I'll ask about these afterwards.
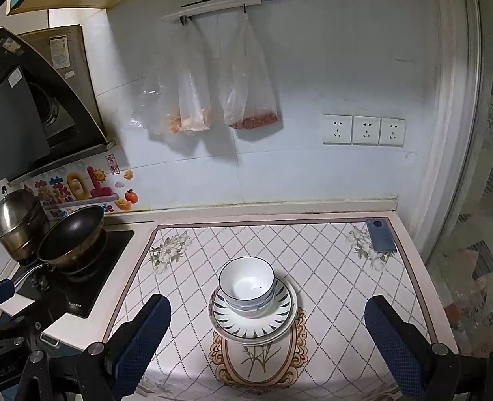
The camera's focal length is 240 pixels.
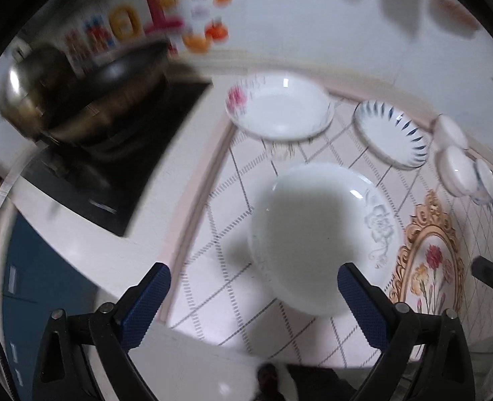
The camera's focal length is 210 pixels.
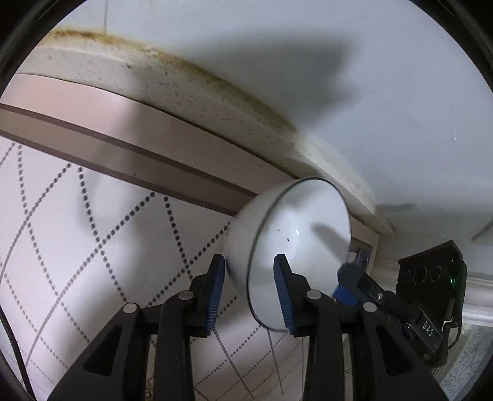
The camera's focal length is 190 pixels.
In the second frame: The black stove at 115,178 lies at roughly 33.8cm from the camera.
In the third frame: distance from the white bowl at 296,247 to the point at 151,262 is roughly 12.9cm
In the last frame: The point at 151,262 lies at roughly 12.2cm from the camera.
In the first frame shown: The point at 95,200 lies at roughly 90.9cm from the camera.
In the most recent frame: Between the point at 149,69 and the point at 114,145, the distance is 5.6cm.
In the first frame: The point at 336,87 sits 58.9cm from the camera.
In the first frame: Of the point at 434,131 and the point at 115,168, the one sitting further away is the point at 115,168.
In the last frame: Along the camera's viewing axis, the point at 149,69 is 8.4cm out.
